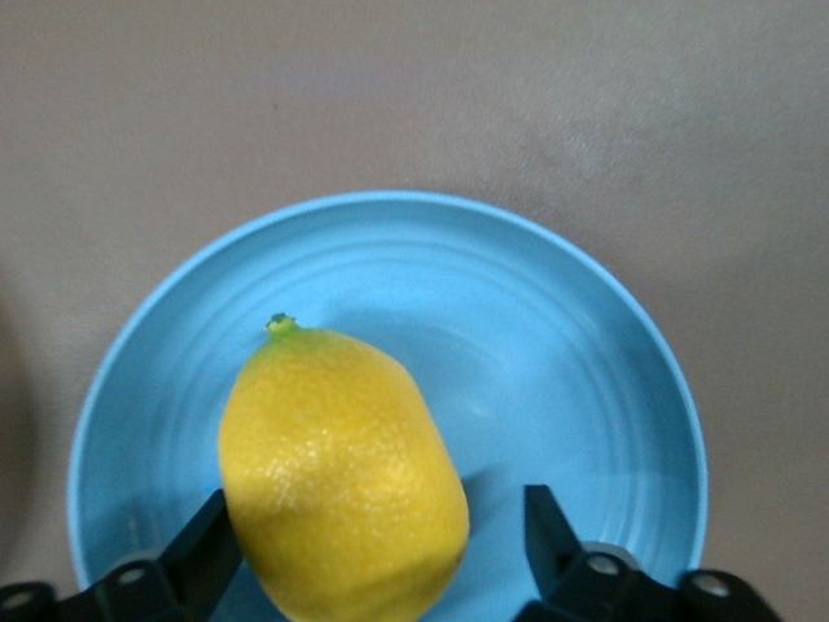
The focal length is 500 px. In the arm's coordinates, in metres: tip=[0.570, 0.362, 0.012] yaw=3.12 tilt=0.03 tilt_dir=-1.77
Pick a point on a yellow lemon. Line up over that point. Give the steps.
Yellow lemon: at (341, 473)
Where the gripper would land: (384, 495)
Offset right in the picture ≈ -0.008 m
Offset up in the picture ≈ 0.028 m
Picture right, in the arm's axes = (cos(yaw), sin(yaw)) = (cos(3.12), sin(3.12)) = (-1.000, 0.022)
Picture up, in the arm's axes = (-sin(yaw), cos(yaw)) = (-0.022, -1.000)
Move = offset right × picture right + offset up × picture up = -0.008 × (-1.000, 0.022) + 0.028 × (-0.022, -1.000) = (0.007, -0.028) m
New position = tip + move = (0.570, 0.362) + (0.007, -0.028) = (0.577, 0.334) m
Length of the move = √(0.007² + (-0.028)²) = 0.029 m
Lined up before moving (within 0.02 m)? 0.029 ≥ 0.02, so no
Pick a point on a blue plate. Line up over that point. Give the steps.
Blue plate: at (569, 350)
Where the gripper would land: (384, 495)
Offset right in the picture ≈ 0.058 m
Offset up in the picture ≈ 0.048 m
Picture right, in the arm's axes = (cos(yaw), sin(yaw)) = (cos(3.12), sin(3.12)) = (-1.000, 0.022)
Picture up, in the arm's axes = (-sin(yaw), cos(yaw)) = (-0.022, -1.000)
Move = offset right × picture right + offset up × picture up = 0.058 × (-1.000, 0.022) + 0.048 × (-0.022, -1.000) = (-0.059, -0.047) m
New position = tip + move = (0.570, 0.362) + (-0.059, -0.047) = (0.511, 0.315) m
Length of the move = √((-0.059)² + (-0.047)²) = 0.075 m
Lined up before moving (within 0.02 m)? 0.075 ≥ 0.02, so no
